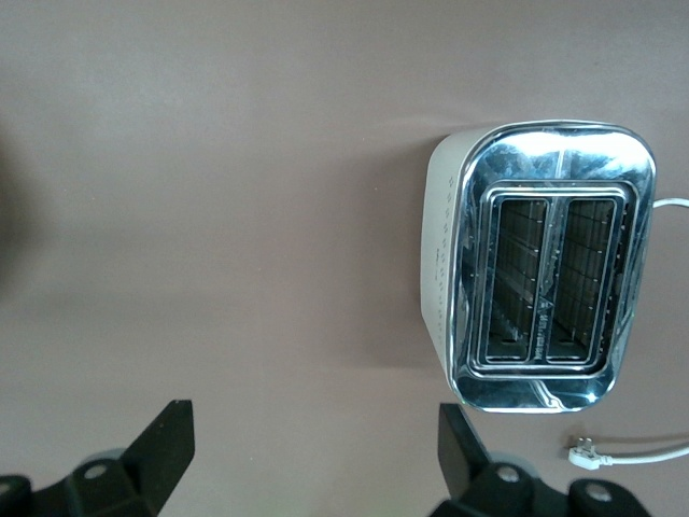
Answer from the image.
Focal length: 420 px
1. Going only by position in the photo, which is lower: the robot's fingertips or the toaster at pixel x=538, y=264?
In the photo, the robot's fingertips appear lower than the toaster at pixel x=538, y=264.
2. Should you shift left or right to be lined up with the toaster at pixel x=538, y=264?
Hmm, right.
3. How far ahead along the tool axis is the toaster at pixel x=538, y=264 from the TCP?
0.17 meters ahead.
